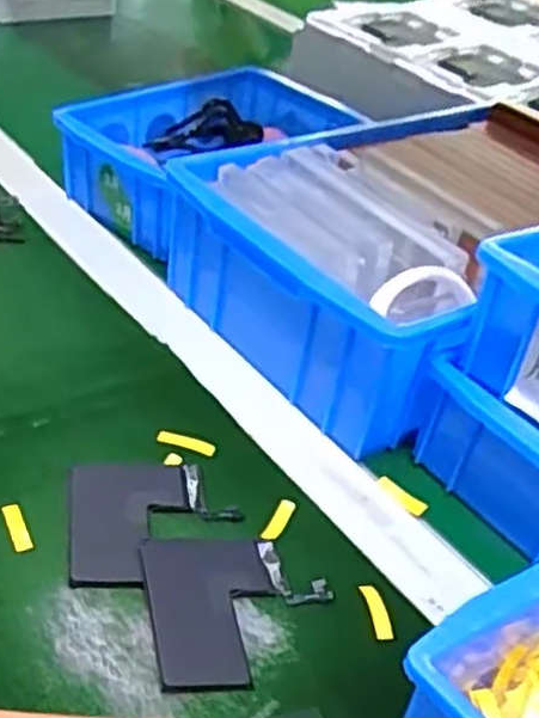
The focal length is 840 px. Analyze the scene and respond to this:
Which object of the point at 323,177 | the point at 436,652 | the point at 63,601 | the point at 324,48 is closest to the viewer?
the point at 436,652

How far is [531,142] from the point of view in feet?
2.150

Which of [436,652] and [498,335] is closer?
[436,652]

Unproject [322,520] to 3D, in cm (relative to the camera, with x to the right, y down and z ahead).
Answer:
(2.5, 7.8, 40.3)

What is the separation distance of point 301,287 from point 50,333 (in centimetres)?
16.2

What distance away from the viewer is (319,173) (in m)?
0.538

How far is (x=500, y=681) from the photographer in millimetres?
315

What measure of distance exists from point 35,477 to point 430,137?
373mm

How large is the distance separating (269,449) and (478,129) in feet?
1.035

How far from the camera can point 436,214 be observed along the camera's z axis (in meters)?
0.512

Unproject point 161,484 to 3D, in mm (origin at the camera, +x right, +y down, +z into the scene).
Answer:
(-52, 61, 403)

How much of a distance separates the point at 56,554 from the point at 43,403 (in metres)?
0.110

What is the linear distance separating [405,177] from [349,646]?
305 mm

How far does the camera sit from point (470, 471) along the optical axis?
1.411ft

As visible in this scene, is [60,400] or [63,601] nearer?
[63,601]

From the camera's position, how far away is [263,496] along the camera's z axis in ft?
1.338

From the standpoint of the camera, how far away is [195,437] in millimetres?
440

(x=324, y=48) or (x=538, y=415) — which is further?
(x=324, y=48)

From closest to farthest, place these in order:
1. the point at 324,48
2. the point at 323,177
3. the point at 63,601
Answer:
1. the point at 63,601
2. the point at 323,177
3. the point at 324,48

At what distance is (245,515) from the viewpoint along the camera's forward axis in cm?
39.6

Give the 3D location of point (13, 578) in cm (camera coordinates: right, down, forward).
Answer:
(-11.1, 9.4, 34.4)

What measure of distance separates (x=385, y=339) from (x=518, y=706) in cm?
17.1

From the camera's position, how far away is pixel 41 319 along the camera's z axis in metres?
0.515
